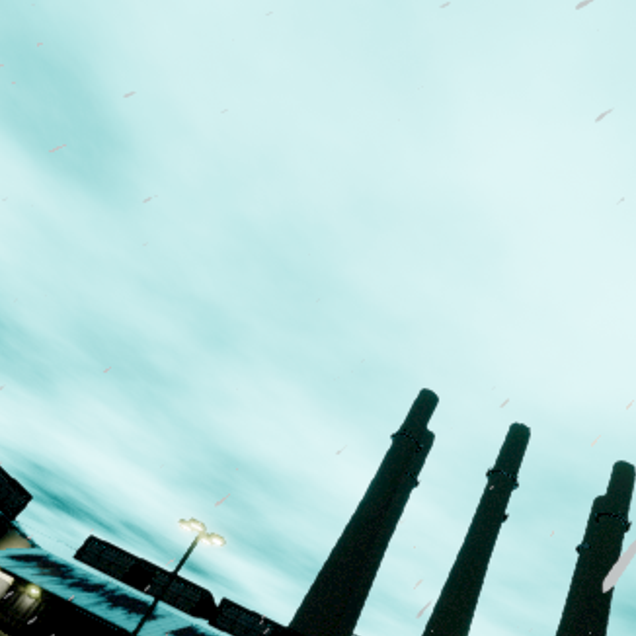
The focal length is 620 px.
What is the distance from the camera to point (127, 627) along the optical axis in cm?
3906

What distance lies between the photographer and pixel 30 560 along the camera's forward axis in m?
45.2

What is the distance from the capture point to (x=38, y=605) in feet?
152

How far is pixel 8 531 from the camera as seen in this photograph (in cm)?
4566

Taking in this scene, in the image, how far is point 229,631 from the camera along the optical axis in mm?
46326

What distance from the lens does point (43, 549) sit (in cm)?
4892

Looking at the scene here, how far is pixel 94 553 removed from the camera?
51610mm
